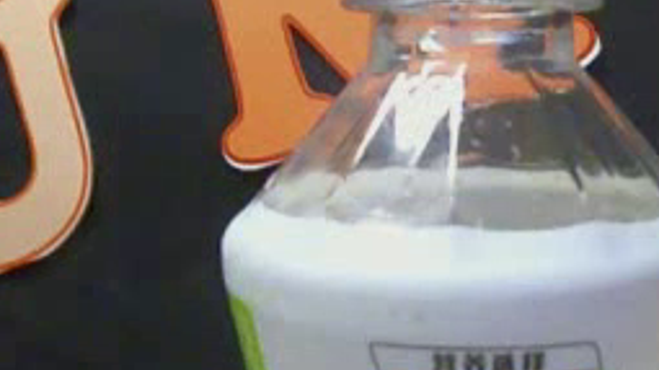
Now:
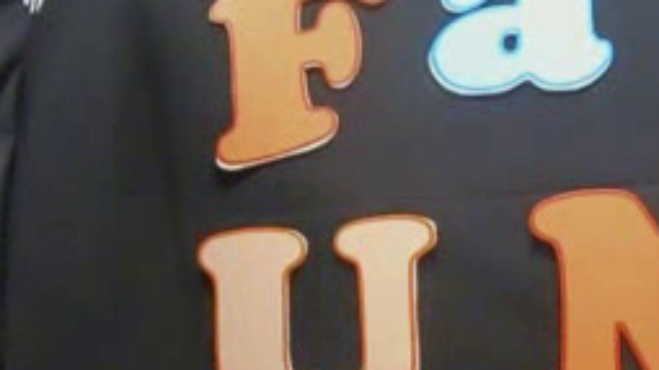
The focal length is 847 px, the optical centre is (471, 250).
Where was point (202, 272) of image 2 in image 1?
out of view
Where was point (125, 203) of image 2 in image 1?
out of view
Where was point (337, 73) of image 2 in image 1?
out of view
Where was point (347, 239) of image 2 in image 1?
out of view
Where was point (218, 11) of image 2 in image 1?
out of view
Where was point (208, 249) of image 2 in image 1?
out of view
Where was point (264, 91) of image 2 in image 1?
out of view
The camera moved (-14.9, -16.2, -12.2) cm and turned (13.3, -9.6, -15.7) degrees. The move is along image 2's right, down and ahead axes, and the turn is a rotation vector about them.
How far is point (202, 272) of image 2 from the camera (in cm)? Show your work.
Match in image 1: out of view, so can't triangulate
Depth ~ 97.8 cm
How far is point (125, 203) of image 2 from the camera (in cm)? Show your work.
Match in image 1: out of view, so can't triangulate
Depth ~ 102.4 cm
